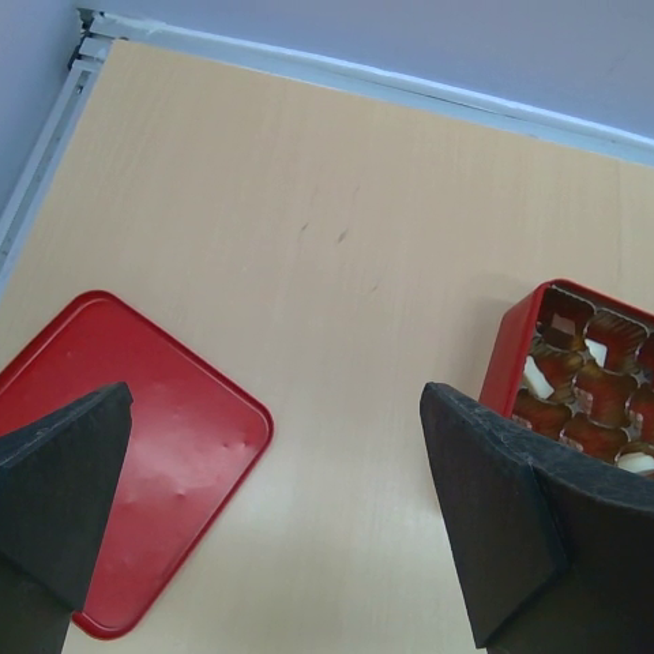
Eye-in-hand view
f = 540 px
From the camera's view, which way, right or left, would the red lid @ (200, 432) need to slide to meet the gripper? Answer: Right.
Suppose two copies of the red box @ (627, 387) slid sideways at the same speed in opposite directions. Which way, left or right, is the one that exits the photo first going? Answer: Right.
